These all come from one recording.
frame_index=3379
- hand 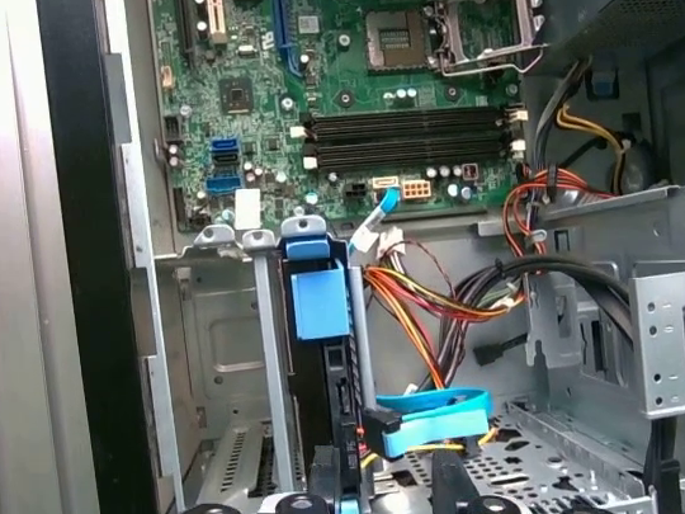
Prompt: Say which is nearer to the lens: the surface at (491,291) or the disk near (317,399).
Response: the disk near (317,399)

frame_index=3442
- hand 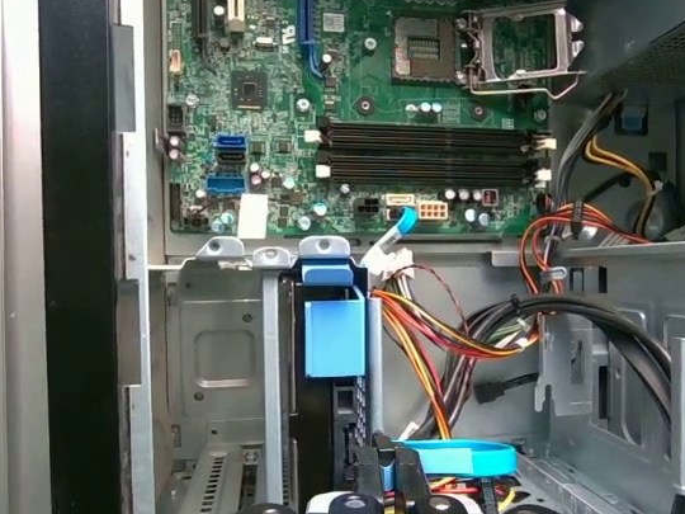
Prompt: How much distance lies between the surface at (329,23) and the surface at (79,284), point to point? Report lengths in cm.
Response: ~23.9 centimetres

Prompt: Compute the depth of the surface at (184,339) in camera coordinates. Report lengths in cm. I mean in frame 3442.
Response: ~31.3 centimetres

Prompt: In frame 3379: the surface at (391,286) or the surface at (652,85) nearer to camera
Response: the surface at (391,286)

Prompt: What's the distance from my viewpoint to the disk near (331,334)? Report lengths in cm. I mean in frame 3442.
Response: ~17.1 centimetres

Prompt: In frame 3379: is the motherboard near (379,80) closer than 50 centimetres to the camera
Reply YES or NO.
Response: YES

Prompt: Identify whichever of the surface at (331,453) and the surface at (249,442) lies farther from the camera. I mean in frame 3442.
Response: the surface at (249,442)

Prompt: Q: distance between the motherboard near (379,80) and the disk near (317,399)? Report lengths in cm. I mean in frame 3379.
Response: ~23.1 centimetres

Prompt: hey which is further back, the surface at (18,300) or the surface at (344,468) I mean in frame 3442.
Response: the surface at (18,300)

